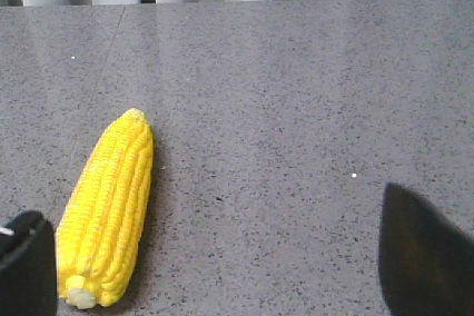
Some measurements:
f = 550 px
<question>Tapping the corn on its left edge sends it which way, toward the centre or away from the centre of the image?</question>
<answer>toward the centre</answer>
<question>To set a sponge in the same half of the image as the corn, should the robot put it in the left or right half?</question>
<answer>left</answer>
